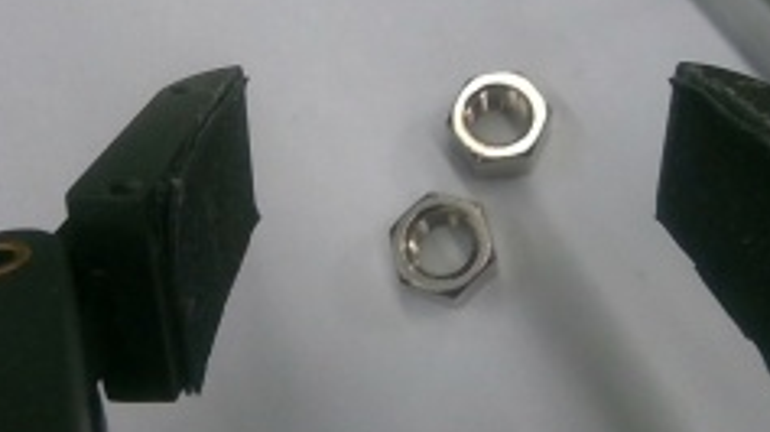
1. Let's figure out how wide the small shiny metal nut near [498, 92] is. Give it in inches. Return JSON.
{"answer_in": 0.8}
